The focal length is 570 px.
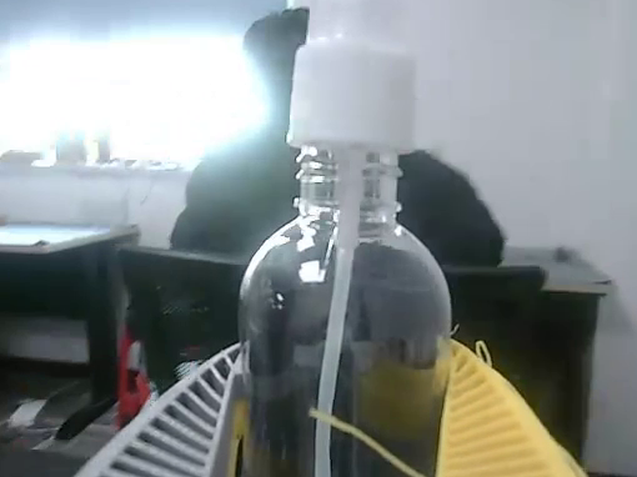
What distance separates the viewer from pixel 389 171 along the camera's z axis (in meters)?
0.11

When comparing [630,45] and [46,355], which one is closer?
[630,45]

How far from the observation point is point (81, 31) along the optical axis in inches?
96.31

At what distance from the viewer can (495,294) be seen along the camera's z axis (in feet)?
1.94

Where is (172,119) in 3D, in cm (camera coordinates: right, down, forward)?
(-59.5, -48.8, 236.1)

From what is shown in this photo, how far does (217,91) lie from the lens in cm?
229.8

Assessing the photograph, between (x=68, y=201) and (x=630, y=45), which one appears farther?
(x=68, y=201)

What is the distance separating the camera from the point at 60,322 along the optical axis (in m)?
2.25

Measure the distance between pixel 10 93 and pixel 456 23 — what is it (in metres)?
1.93

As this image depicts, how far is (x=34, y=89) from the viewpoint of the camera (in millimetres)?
2526

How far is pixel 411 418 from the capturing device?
0.11 metres

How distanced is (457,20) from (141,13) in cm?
128.8

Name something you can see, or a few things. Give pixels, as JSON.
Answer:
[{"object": "clear bottle", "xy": [337, 372]}]

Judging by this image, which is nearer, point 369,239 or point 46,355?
point 369,239

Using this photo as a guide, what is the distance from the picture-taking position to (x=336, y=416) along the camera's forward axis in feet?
0.35

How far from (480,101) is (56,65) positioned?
179.1 centimetres

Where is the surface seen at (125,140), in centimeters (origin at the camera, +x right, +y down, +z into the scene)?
(-80.8, -41.0, 242.5)

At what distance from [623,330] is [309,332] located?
1.76m
